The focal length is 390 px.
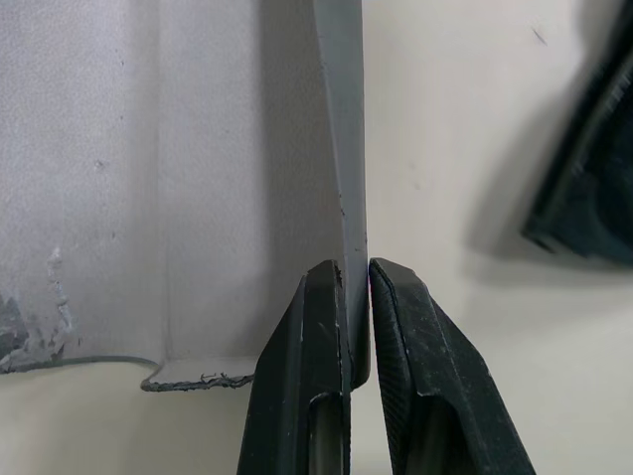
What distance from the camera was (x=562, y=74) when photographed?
4.71 inches

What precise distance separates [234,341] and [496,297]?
7.7 cm

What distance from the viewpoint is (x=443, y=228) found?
0.382 ft

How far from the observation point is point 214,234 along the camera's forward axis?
0.118 m

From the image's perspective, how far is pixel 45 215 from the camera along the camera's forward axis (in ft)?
0.389

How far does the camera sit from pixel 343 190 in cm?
10.4

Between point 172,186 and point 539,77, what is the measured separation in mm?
119

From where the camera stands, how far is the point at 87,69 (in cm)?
12.7

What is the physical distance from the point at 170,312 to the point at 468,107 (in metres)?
0.111

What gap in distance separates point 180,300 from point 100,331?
0.087 ft

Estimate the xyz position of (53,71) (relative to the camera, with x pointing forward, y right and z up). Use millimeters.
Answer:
(127, -86, 55)

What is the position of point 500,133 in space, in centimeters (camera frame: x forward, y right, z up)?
(11.9, 5.7, 3.2)

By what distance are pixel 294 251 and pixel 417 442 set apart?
0.064 meters

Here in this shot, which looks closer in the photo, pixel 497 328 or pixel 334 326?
pixel 334 326

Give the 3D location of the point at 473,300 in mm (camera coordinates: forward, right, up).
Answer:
(113, 46, -18)

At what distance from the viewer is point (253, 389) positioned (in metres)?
0.062

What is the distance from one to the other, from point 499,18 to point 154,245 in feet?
0.429

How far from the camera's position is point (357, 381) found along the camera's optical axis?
0.299 ft

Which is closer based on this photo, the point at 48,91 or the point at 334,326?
the point at 334,326

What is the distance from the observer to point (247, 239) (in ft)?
0.385
